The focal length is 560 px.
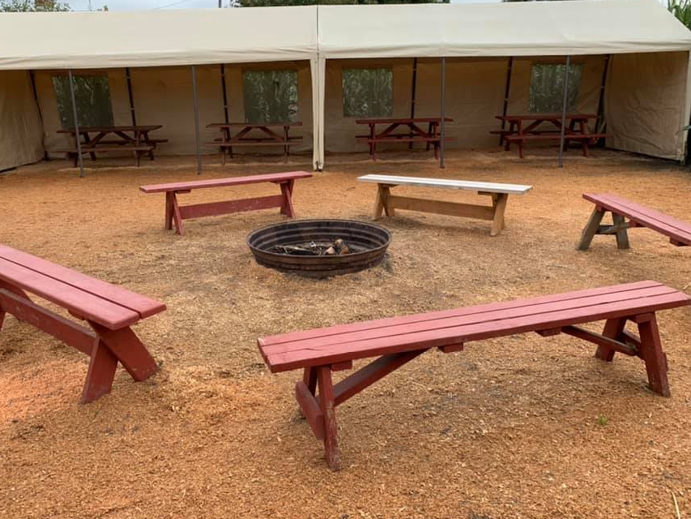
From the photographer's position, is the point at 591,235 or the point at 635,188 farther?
the point at 635,188

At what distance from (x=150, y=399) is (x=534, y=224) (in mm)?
4531

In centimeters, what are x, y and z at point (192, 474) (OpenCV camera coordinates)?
(-59, 83, 218)

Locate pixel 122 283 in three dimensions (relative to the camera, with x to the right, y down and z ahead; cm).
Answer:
(-170, 18, 425)

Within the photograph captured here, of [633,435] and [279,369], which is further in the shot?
[633,435]

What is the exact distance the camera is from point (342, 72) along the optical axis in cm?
1168

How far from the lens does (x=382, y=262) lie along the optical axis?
14.9 feet

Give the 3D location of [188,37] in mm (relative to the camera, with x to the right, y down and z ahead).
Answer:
(-2628, -3705, 9290)

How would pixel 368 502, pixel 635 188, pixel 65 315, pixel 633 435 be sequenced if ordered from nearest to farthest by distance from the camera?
pixel 368 502, pixel 633 435, pixel 65 315, pixel 635 188

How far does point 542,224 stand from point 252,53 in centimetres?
529

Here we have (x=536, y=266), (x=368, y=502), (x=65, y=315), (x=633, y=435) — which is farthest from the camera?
(x=536, y=266)

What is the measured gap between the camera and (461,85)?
39.3 ft

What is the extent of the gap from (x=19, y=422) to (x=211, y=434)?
88 centimetres

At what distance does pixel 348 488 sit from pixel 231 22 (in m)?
9.58

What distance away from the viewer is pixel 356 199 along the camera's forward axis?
7.40 metres

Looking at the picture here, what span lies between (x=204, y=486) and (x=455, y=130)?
11.1 m

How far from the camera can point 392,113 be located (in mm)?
12060

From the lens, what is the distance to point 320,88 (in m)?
8.78

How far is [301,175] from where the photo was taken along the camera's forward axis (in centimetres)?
616

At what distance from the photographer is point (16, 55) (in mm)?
8502

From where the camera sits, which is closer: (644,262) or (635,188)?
(644,262)

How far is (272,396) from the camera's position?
108 inches

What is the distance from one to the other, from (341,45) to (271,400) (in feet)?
23.7
